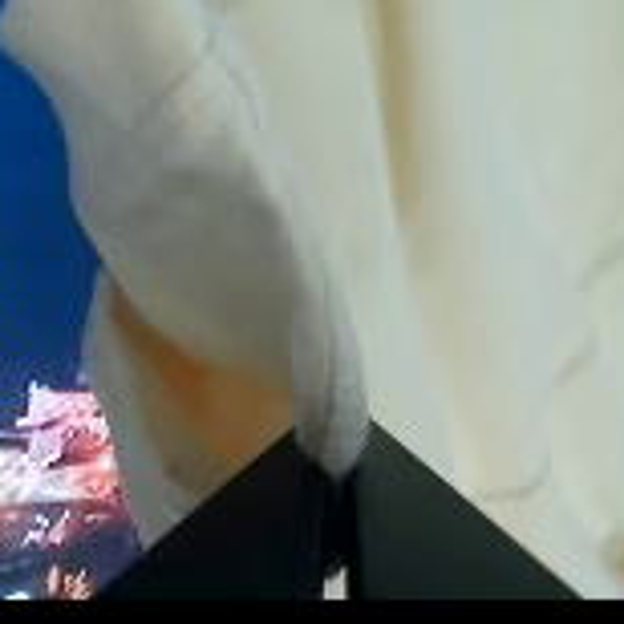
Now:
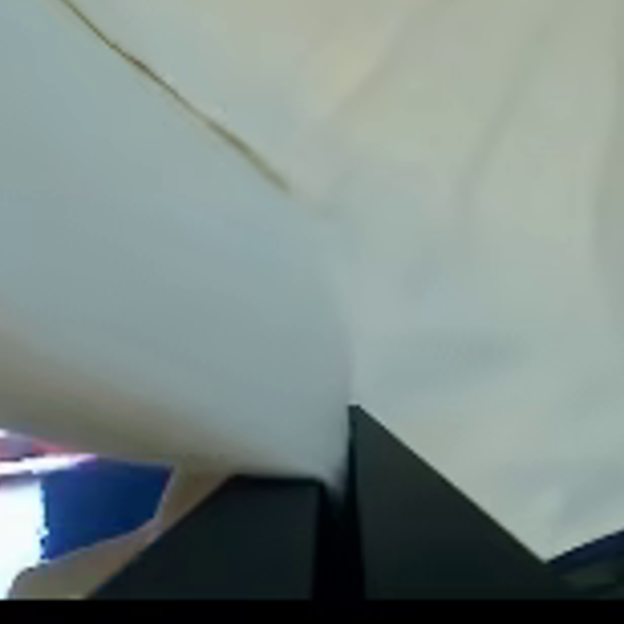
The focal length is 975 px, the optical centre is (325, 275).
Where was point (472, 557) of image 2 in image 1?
on the gripper
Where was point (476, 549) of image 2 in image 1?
on the gripper
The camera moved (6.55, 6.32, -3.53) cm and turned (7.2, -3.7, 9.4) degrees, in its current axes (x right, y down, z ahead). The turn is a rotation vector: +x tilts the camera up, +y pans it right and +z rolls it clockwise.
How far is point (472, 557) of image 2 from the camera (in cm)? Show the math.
Match in image 1: it moves with the camera, so can't triangulate
Estimated depth ≈ 12.5 cm
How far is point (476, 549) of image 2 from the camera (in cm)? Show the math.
Match in image 1: it moves with the camera, so can't triangulate
Estimated depth ≈ 12.7 cm
